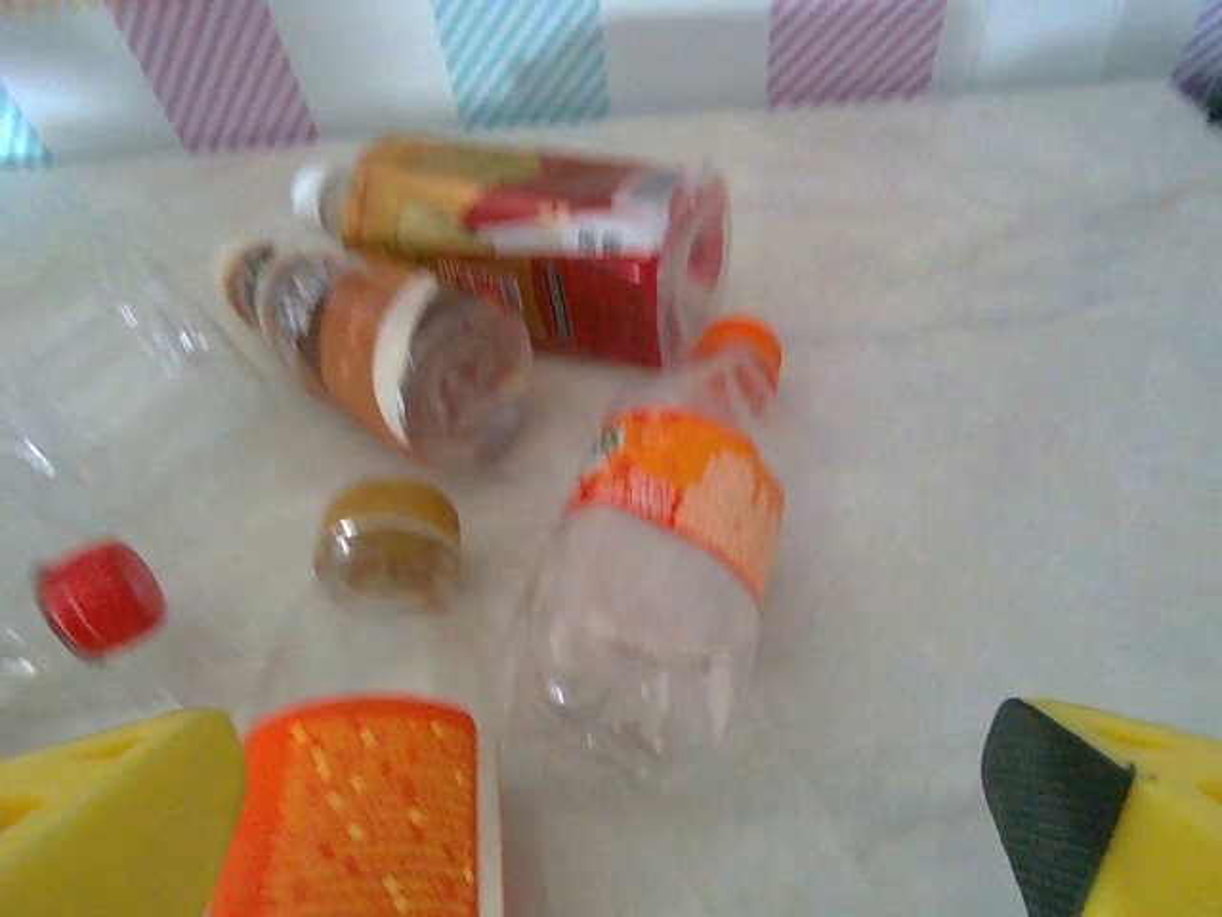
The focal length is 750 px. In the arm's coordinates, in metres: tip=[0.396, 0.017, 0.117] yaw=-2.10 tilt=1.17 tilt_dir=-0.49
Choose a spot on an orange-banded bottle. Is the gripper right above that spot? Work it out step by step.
Orange-banded bottle: at (659, 574)
Spot straight below the gripper: (651, 913)
Gap right in the image: about 0.007 m
Gap up in the image: about 0.057 m
Image right, in the arm's axes = (cos(yaw), sin(yaw)) = (cos(-2.10), sin(-2.10)) = (-0.505, -0.863)
Image up, in the arm's axes = (-sin(yaw), cos(yaw)) = (0.863, -0.505)
Move = gap right * image right + gap up * image up = 0.007 * (-0.505, -0.863) + 0.057 * (0.863, -0.505) = (0.046, -0.035) m
Goal = tip + move = (0.396, 0.017) + (0.046, -0.035) = (0.442, -0.018) m
Length of the move = sqrt(0.046^2 + (-0.035)^2) = 0.058 m
Lined up (within 0.02 m)? 0.058 >= 0.02, so no
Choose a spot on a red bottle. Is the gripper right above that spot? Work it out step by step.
Red bottle: at (554, 239)
Spot straight below the gripper: (651, 913)
Gap right in the image: about -0.021 m
Gap up in the image: about 0.183 m
Image right, in the arm's axes = (cos(yaw), sin(yaw)) = (cos(-2.10), sin(-2.10)) = (-0.505, -0.863)
Image up, in the arm's axes = (-sin(yaw), cos(yaw)) = (0.863, -0.505)
Move = gap right * image right + gap up * image up = -0.021 * (-0.505, -0.863) + 0.183 * (0.863, -0.505) = (0.169, -0.074) m
Goal = tip + move = (0.396, 0.017) + (0.169, -0.074) = (0.565, -0.057) m
Length of the move = sqrt(0.169^2 + (-0.074)^2) = 0.184 m
Lined up (within 0.02 m)? 0.184 >= 0.02, so no
